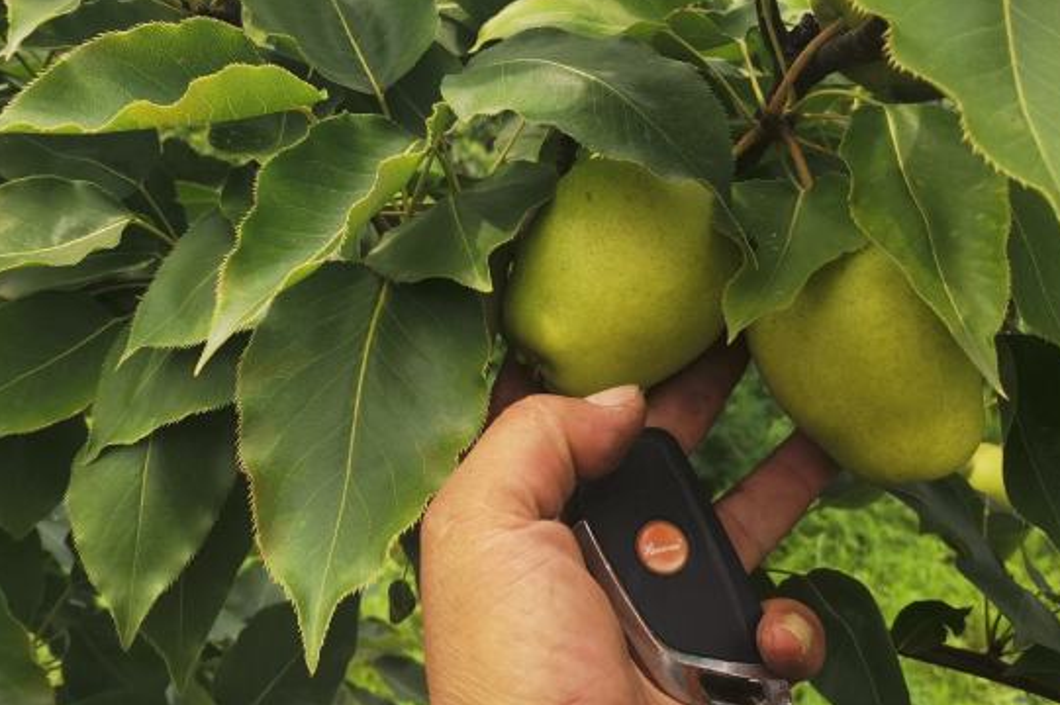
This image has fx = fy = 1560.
> What is the maximum extent of the green leaf at (355, 425)?
a. 0.109 metres b. 0.224 metres
a. 0.109 metres
> Give me the depth of the green pear at (618, 279).
a. 0.302 metres b. 0.454 metres
b. 0.454 metres
> What does the green leaf at (355, 425) measure across?
a. 0.103 metres b. 0.064 metres c. 0.263 metres d. 0.164 metres
b. 0.064 metres
> Grasp planning: width of the green pear at (618, 279)?
a. 0.064 metres b. 0.029 metres c. 0.302 metres d. 0.139 metres
a. 0.064 metres
> How far is the green leaf at (355, 425) from me, looking through this camera?
a. 0.249 metres b. 0.437 metres c. 0.767 metres d. 0.142 metres
b. 0.437 metres
